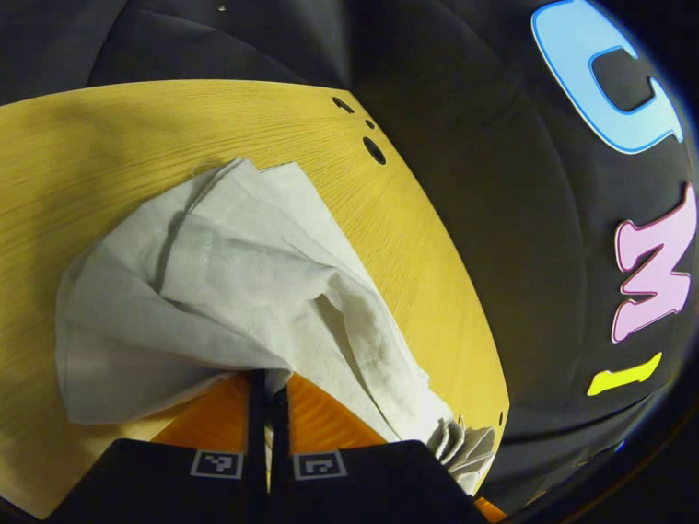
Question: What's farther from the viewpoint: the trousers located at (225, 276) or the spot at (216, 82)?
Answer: spot at (216, 82)

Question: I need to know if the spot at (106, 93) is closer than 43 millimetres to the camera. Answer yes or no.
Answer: No.

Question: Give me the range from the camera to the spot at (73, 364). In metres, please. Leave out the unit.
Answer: 0.069

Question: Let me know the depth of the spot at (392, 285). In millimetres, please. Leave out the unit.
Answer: 303

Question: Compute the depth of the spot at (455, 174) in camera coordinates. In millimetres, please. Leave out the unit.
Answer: 523

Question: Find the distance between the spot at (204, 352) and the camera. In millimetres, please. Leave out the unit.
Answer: 107

